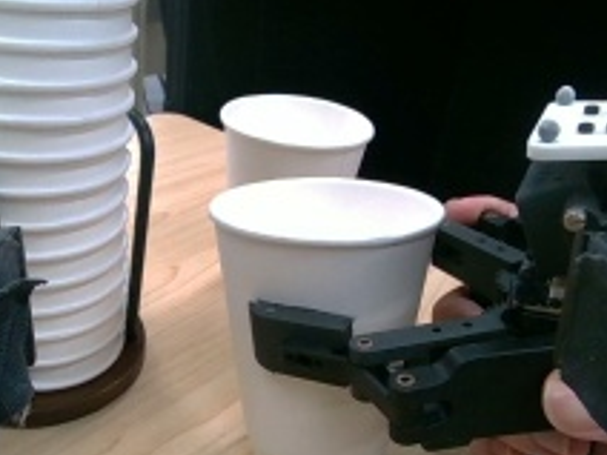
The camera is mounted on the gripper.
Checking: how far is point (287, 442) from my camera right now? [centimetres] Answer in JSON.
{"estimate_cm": 24.3}
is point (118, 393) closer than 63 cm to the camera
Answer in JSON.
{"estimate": true}
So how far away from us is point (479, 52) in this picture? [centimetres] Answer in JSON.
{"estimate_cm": 116.4}
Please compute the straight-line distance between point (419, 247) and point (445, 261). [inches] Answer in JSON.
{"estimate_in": 2.0}
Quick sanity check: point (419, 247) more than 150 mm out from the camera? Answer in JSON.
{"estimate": true}
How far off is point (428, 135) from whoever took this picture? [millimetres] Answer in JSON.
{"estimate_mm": 1273}
